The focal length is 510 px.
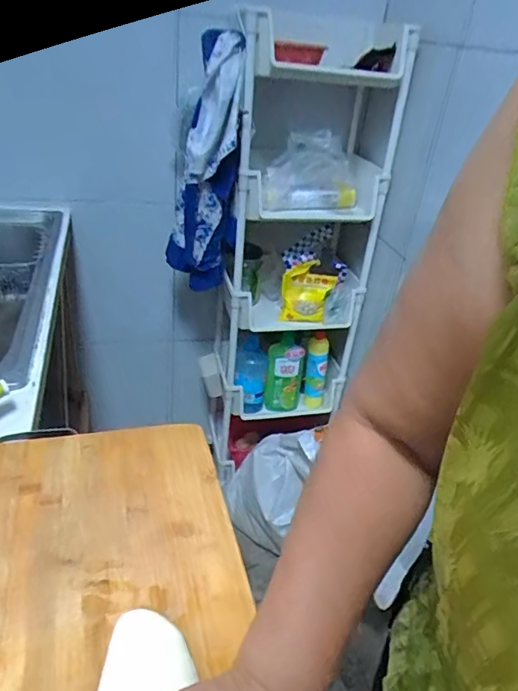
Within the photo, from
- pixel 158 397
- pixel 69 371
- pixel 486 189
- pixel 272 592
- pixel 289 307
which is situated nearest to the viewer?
pixel 486 189

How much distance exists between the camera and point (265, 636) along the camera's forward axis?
0.323 metres

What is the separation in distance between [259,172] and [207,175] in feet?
0.381

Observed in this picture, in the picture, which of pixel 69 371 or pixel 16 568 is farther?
pixel 69 371

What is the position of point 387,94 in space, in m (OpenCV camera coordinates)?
(0.270, -0.530, 1.071)

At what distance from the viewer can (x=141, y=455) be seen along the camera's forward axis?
539mm

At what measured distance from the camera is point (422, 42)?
953 millimetres

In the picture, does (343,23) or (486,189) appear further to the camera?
(343,23)

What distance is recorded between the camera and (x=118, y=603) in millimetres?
400

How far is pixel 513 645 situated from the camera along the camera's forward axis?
202 millimetres

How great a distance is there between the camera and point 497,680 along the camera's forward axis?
0.212m

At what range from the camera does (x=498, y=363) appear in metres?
0.231

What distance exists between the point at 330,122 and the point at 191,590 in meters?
0.976

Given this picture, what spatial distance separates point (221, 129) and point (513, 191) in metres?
0.831

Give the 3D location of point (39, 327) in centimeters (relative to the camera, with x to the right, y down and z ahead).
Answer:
(-32.8, -2.7, 76.0)

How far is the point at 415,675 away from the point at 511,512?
22.7cm

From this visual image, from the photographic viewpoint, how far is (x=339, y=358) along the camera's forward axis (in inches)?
54.18

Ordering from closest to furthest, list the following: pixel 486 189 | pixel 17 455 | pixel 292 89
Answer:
pixel 486 189 < pixel 17 455 < pixel 292 89

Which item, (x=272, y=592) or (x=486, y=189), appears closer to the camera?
(x=486, y=189)

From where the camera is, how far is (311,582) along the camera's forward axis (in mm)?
335

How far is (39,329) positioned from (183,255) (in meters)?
0.431

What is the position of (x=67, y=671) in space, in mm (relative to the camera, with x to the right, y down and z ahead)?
(-135, 230, 357)

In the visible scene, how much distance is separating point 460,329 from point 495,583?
0.120m
